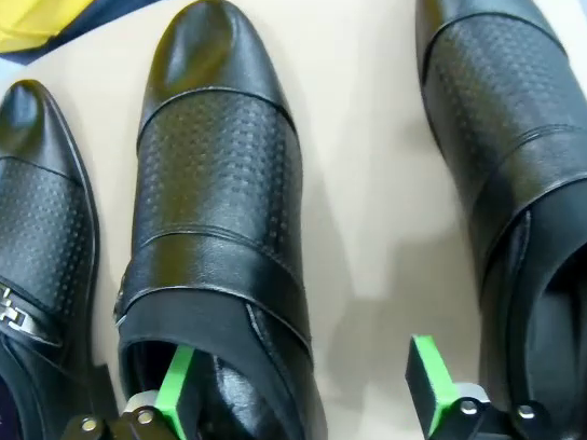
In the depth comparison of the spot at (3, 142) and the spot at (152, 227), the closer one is the spot at (152, 227).
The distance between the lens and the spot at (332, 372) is 20.2 cm.
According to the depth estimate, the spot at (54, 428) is 16.3 cm from the camera.
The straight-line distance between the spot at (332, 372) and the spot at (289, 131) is 12.9 cm.
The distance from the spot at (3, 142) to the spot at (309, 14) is 21.2 cm.
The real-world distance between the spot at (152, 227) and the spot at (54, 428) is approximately 13.5 cm.
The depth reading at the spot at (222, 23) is 18.3 cm.
